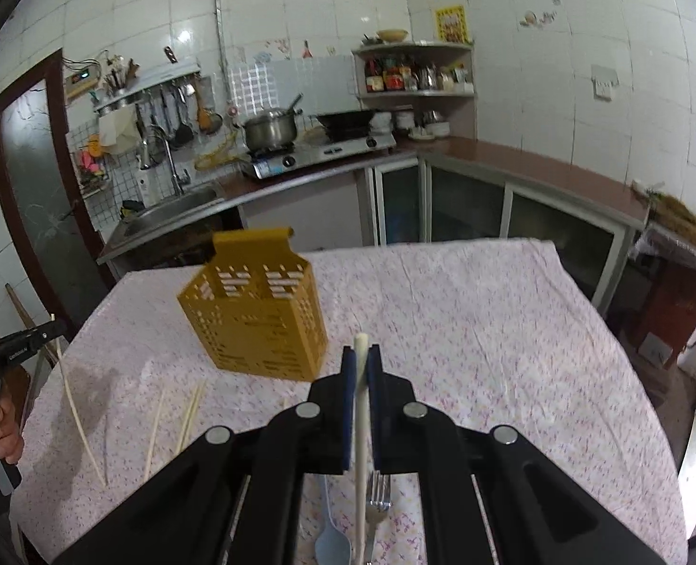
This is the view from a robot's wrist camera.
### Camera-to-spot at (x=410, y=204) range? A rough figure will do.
Around 152 cm.

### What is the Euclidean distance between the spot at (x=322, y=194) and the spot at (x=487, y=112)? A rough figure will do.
118 cm

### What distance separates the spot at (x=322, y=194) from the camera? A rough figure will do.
I'd say 129 cm.

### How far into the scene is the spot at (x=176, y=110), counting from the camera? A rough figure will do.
Approximately 109 cm.

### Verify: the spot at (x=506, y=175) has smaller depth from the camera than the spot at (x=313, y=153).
yes

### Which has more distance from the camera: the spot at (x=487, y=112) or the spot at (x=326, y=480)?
Probably the spot at (x=487, y=112).

